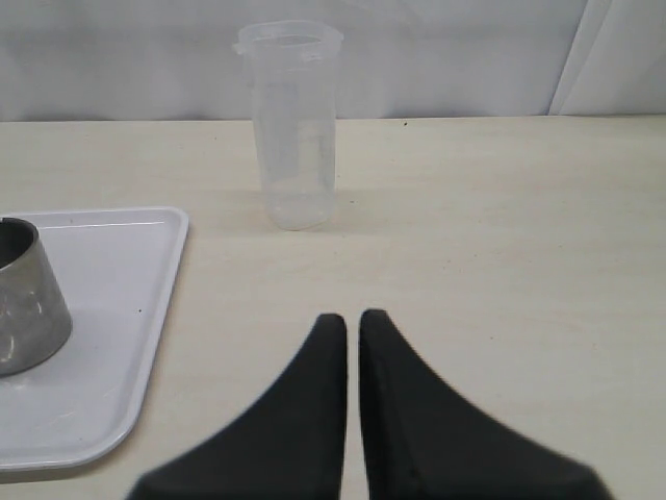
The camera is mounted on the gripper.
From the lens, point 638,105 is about 28.2in away.
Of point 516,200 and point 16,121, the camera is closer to point 516,200.
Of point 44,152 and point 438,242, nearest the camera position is point 438,242.
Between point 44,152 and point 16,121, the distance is 5.4in.
